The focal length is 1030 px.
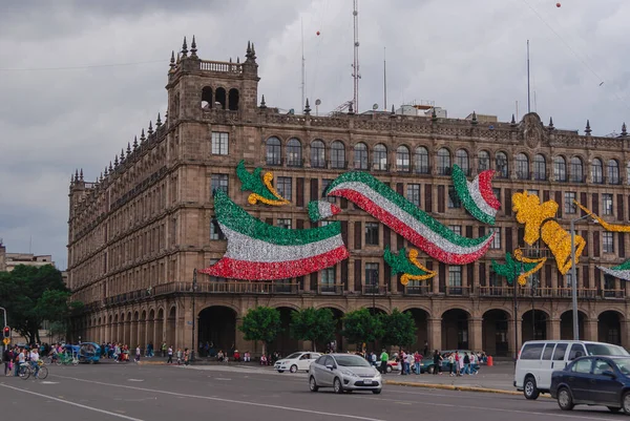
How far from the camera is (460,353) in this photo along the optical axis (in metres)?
63.0

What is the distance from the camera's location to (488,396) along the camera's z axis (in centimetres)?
3725

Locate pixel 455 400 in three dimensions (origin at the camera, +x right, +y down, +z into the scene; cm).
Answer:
(444, 602, 3256)

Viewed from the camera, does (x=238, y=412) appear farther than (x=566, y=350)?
No

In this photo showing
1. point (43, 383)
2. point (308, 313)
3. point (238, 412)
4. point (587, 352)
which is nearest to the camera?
point (238, 412)

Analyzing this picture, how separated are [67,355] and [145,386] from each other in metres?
38.9

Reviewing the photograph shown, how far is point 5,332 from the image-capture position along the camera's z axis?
62406mm

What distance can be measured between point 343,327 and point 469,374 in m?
19.1

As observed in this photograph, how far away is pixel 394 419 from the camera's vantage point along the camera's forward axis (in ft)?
79.5

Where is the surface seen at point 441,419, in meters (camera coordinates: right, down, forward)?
(3.02, 4.99, 24.53)

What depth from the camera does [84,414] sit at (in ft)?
85.6

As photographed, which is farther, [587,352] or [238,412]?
[587,352]

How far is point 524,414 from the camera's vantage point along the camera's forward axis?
2647cm

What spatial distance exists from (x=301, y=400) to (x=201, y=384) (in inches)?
469

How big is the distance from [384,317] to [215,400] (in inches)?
1845

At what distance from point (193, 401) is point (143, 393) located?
5.24 meters

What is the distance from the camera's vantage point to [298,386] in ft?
139

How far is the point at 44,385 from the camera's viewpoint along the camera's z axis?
136 feet

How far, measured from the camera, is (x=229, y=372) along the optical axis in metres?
61.9

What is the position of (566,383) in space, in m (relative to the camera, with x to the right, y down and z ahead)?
(7.11, 4.90, 29.05)

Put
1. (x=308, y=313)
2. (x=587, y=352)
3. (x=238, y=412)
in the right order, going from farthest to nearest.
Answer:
(x=308, y=313) > (x=587, y=352) > (x=238, y=412)

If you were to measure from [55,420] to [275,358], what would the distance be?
51929mm

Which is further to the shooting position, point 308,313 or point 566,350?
point 308,313
